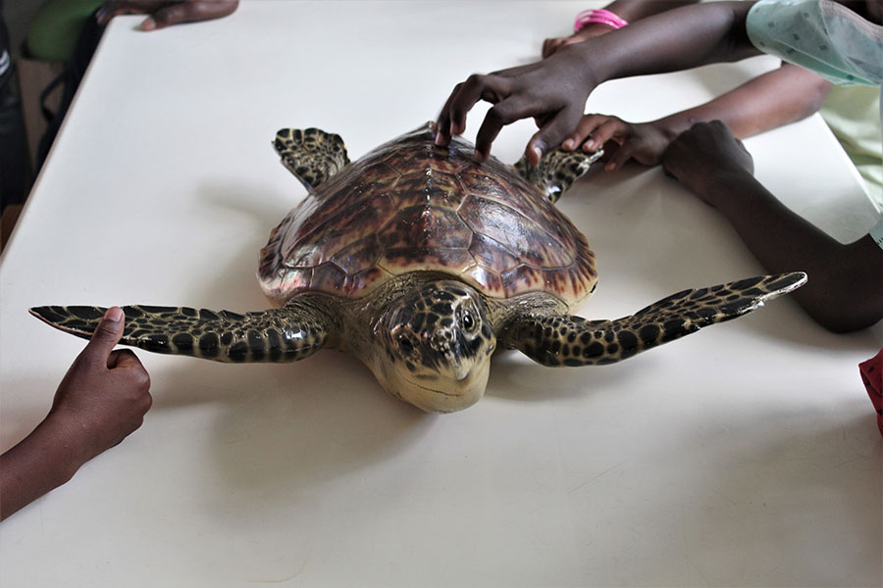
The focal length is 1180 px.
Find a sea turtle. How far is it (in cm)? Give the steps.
Pixel: (425, 276)
Opposite edges: (36, 312), (802, 276)
Apparent size = sqrt((802 - 36)**2 + (312 - 276)**2) = 767 px
True size ~ 58.9 cm
Distance = focal length * true size / apparent size = 1180 * 58.9 / 767 = 90.6 cm
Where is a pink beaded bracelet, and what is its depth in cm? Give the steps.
Pixel: (598, 19)
Opposite edges: (574, 20), (627, 23)
Apparent size = sqrt((627 - 574)**2 + (23 - 20)**2) = 53 px
True size ~ 6.2 cm
Distance = focal length * true size / apparent size = 1180 * 6.2 / 53 = 138.0 cm
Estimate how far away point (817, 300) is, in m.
0.97
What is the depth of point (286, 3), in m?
1.53
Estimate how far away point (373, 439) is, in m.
0.87
